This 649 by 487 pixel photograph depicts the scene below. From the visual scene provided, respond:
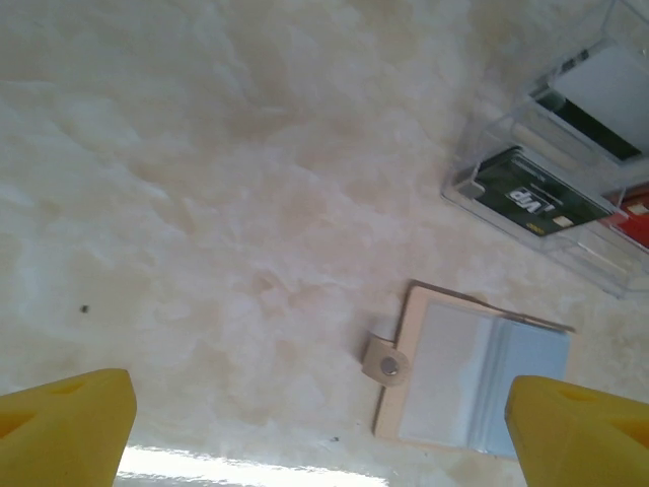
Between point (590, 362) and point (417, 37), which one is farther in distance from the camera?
point (590, 362)

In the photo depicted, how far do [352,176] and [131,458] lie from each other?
0.210m

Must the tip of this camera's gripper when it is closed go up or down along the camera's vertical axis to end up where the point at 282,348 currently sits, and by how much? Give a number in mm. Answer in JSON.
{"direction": "down", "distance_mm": 28}

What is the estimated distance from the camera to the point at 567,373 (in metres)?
0.314

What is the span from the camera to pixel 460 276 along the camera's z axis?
28.6 cm

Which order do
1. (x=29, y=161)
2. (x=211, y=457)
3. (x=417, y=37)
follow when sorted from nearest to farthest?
1. (x=29, y=161)
2. (x=211, y=457)
3. (x=417, y=37)

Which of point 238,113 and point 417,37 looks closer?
point 238,113

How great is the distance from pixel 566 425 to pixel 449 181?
0.760 feet

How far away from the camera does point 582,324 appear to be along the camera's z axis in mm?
321

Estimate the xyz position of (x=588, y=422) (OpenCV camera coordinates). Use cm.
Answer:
(4.7, 3.1, 6.9)

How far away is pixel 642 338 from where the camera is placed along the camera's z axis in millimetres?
340

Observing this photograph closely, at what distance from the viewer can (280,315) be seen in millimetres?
245

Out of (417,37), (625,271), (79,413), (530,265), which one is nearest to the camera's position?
(79,413)

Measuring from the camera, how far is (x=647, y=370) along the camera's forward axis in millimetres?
341

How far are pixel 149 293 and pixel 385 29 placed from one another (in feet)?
0.759

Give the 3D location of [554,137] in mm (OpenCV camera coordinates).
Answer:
(153, -71, 256)

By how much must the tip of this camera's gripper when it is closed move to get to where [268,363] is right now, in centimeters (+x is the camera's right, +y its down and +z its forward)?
(-3.1, 3.7, 14.8)

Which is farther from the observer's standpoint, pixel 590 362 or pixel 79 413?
pixel 590 362

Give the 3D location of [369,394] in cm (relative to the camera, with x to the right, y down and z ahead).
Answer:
(3.4, 9.5, 25.8)

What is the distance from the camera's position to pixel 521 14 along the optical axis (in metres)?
0.310

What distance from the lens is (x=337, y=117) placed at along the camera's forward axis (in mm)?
261

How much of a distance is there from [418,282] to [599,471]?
8.36 inches

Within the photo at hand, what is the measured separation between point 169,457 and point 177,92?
0.209 metres

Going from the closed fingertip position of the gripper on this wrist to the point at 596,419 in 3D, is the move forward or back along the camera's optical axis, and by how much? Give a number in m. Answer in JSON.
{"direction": "back", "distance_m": 0.025}

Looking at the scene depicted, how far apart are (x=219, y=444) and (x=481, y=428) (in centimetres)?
17.9

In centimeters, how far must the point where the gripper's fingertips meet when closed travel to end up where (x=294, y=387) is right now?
16.2

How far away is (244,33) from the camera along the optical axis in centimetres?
24.4
